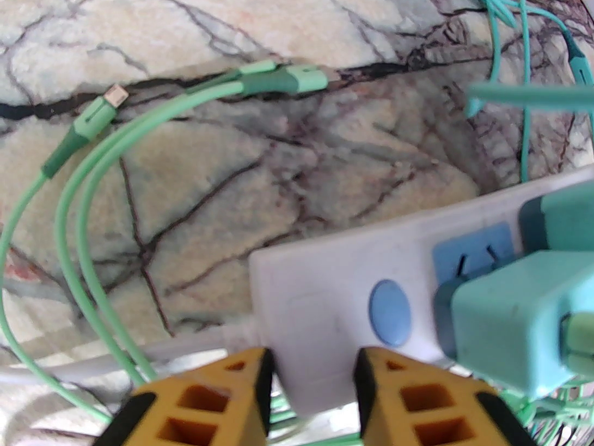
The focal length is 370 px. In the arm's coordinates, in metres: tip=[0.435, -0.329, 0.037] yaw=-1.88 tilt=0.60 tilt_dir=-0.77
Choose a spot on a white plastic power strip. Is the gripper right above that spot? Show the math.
White plastic power strip: pixel (311, 288)
Going straight down, the gripper lands at: (298, 349)
Error right in the image ~ 0.004 m
Error up in the image ~ 0.017 m
Image right, in the arm's axes = (cos(yaw), sin(yaw)) = (cos(-1.88), sin(-1.88)) = (-0.304, -0.953)
Image up, in the arm's axes = (-sin(yaw), cos(yaw)) = (0.953, -0.304)
Move = error right * image right + error up * image up = 0.004 * (-0.304, -0.953) + 0.017 * (0.953, -0.304) = (0.015, -0.009) m
Target = tip + move = (0.435, -0.329) + (0.015, -0.009) = (0.450, -0.338) m
Distance to move = sqrt(0.015**2 + (-0.009)**2) = 0.017 m
Lined up (within 0.02 m)? 0.017 < 0.02, so yes
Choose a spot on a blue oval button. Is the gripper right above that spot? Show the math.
Blue oval button: pixel (388, 305)
Going straight down, the gripper lands at: (298, 349)
Error right in the image ~ 0.025 m
Error up in the image ~ 0.011 m
Image right, in the arm's axes = (cos(yaw), sin(yaw)) = (cos(-1.88), sin(-1.88)) = (-0.304, -0.953)
Image up, in the arm's axes = (-sin(yaw), cos(yaw)) = (0.953, -0.304)
Move = error right * image right + error up * image up = 0.025 * (-0.304, -0.953) + 0.011 * (0.953, -0.304) = (0.003, -0.027) m
Target = tip + move = (0.435, -0.329) + (0.003, -0.027) = (0.438, -0.356) m
Distance to move = sqrt(0.003**2 + (-0.027)**2) = 0.027 m
Lined up (within 0.02 m)? 0.027 >= 0.02, so no
